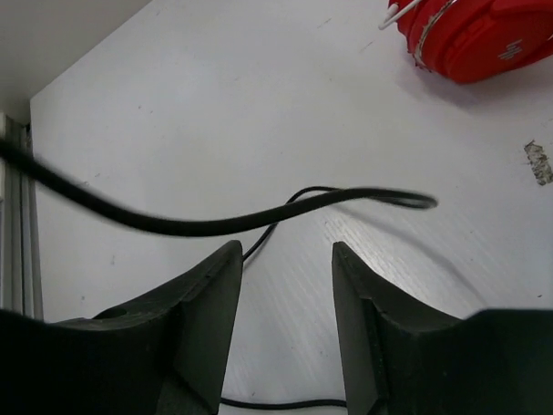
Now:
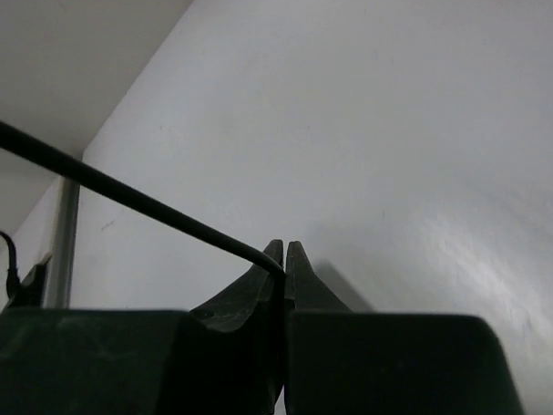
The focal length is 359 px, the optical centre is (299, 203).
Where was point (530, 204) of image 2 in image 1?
[401, 231]
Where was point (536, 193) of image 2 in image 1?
[404, 226]
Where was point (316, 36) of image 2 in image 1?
[295, 81]
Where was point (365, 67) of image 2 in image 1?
[328, 122]
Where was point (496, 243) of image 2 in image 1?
[382, 248]
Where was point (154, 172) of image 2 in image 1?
[137, 147]
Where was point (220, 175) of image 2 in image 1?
[209, 168]
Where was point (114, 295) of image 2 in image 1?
[100, 245]
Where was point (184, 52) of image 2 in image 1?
[164, 37]
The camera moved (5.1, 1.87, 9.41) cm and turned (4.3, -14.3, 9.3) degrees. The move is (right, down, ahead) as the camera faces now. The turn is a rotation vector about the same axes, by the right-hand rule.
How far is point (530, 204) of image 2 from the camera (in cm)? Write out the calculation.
Same point in image 1: (401, 231)
Lens distortion: small
With the camera's turn undone = (401, 231) rotated by (-4.3, 14.3, -9.3) degrees = (515, 236)
Parallax in y = 236 - 204 = 32 px
Pixels from centre = 236 - 203 = 33 px
Depth = (focal length * move down - pixels from centre * move ahead) / parallax = (359 * 1.87 - 33 * 9.41) / 32 = (671.33 - 310.53) / 32 = 360.8 / 32 = 11.3 cm
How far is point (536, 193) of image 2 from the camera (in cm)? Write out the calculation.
Same point in image 1: (404, 226)
Lens distortion: small
With the camera's turn undone = (404, 226) rotated by (-4.3, 14.3, -9.3) degrees = (517, 230)
Parallax in y = 230 - 193 = 37 px
Pixels from centre = 230 - 203 = 27 px
Depth = (focal length * move down - pixels from centre * move ahead) / parallax = (359 * 1.87 - 27 * 9.41) / 37 = (671.33 - 254.07) / 37 = 417.26 / 37 = 11.3 cm
